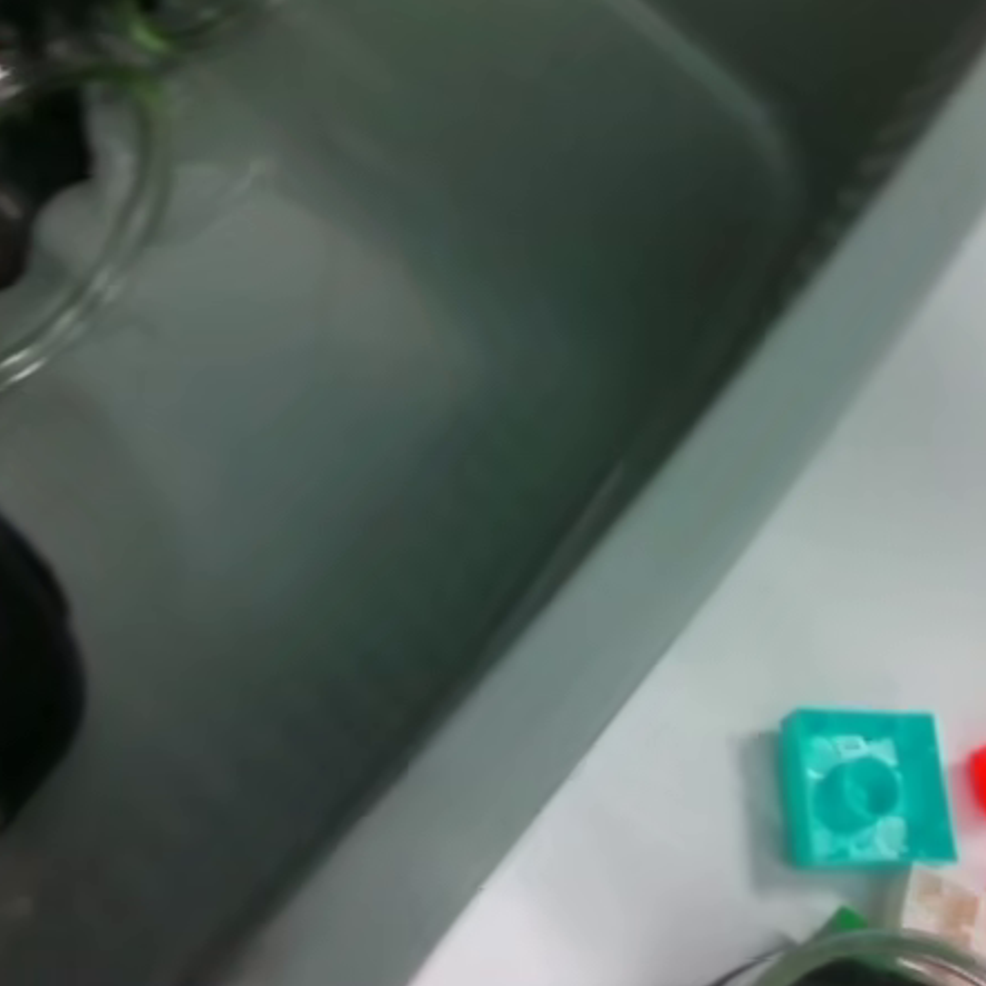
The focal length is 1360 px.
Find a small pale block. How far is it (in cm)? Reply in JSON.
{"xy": [969, 917], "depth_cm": 27.0}
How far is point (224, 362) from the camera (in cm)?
28.9
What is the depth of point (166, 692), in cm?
25.8
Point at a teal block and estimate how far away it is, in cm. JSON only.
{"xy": [859, 772], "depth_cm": 27.5}
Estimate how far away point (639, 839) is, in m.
0.27
